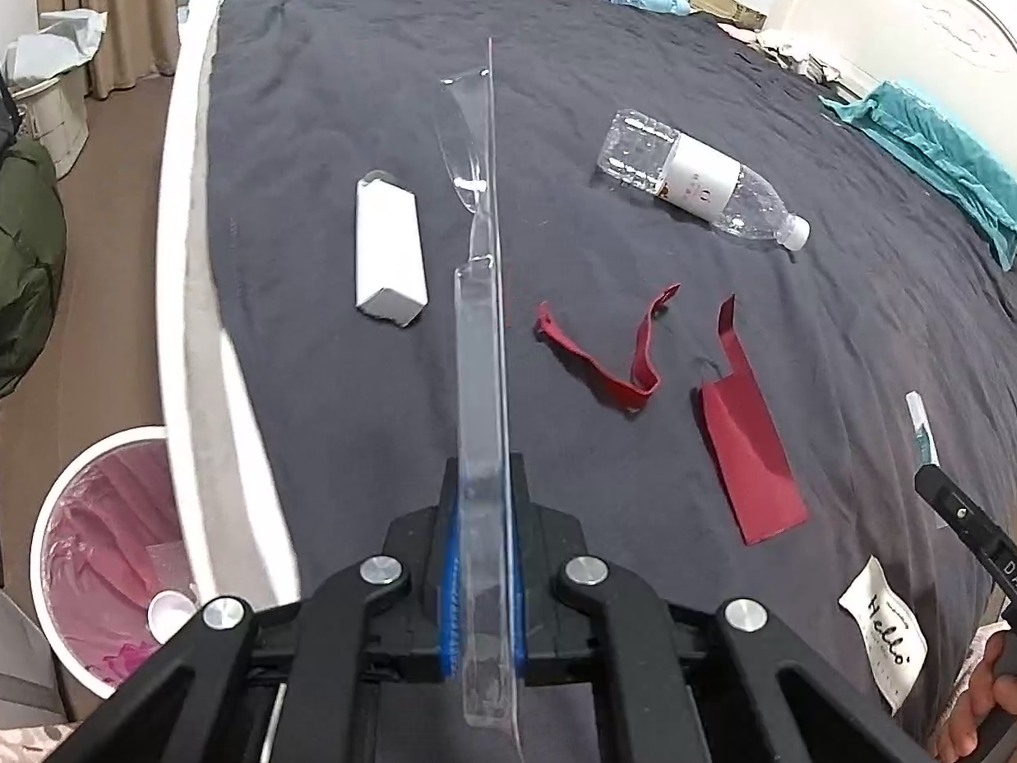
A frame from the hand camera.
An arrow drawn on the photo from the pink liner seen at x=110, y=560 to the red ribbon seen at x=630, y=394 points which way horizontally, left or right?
right
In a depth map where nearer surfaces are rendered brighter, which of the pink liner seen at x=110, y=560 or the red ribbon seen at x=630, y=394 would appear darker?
the pink liner
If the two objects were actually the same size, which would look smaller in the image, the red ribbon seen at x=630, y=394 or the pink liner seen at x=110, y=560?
the pink liner
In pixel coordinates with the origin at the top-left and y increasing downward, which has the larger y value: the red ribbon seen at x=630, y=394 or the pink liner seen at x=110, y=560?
the pink liner
